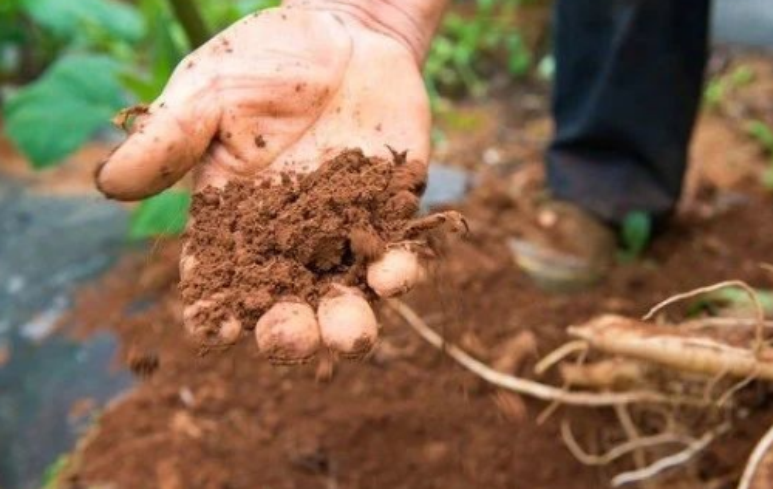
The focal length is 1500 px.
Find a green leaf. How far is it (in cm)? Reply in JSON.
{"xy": [160, 215], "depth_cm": 108.1}
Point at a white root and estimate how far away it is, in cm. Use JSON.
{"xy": [523, 382], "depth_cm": 93.5}
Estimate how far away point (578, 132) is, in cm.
113.4
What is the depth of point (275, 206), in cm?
79.5
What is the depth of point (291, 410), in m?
0.985
